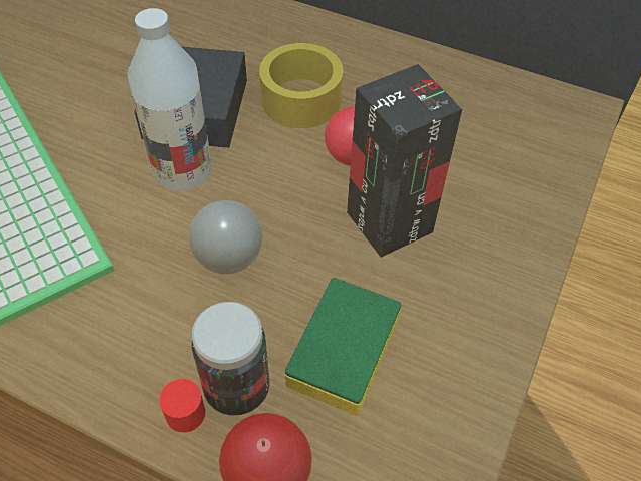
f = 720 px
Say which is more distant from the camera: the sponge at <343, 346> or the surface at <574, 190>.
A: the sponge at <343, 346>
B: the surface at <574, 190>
B
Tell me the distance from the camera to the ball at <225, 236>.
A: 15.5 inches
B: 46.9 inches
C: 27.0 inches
C
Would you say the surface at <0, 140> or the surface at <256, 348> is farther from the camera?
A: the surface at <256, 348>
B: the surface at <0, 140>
B
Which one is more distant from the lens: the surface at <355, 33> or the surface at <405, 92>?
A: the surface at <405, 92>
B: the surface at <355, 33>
B
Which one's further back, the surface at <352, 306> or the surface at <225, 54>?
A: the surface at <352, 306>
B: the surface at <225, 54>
B
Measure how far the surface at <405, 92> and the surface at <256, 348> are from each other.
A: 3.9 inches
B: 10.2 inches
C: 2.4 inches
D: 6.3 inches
B
